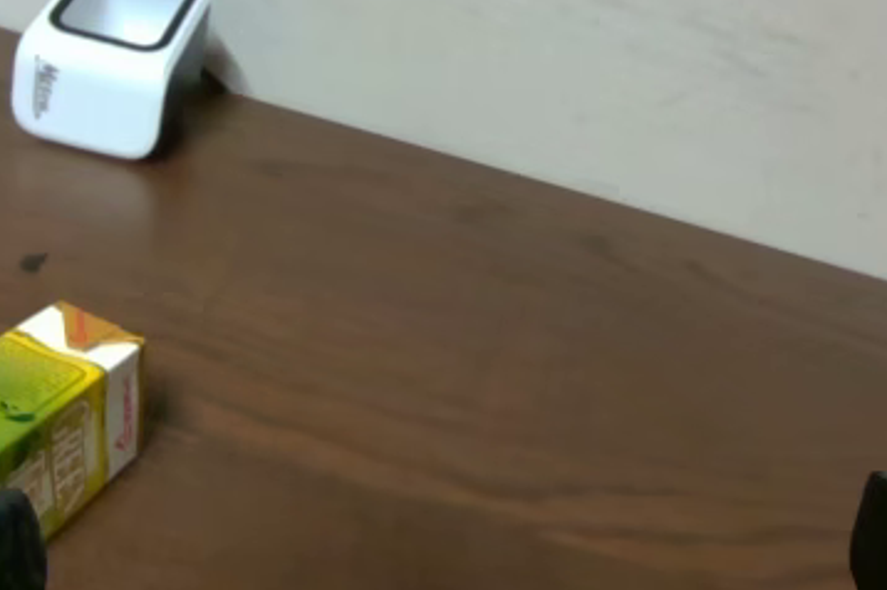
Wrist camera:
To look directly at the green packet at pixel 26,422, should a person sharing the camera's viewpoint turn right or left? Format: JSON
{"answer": "left"}
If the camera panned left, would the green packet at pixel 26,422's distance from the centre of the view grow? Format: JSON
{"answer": "no"}
